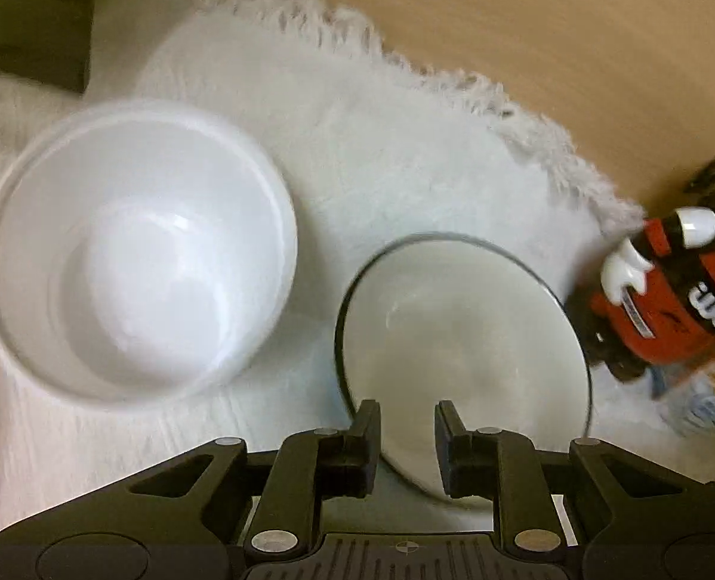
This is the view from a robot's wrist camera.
Of the surface at (x=74, y=405) and the surface at (x=635, y=59), the camera is farther from the surface at (x=635, y=59).
Seen from the camera, the surface at (x=147, y=419) lies at a depth of 209 millimetres.
The camera depth at the surface at (x=613, y=77) is 246 millimetres.
Comparing the surface at (x=531, y=147) and the surface at (x=93, y=223), the more distant object is the surface at (x=531, y=147).
The surface at (x=525, y=176) lies at roughly 302 millimetres from the camera.
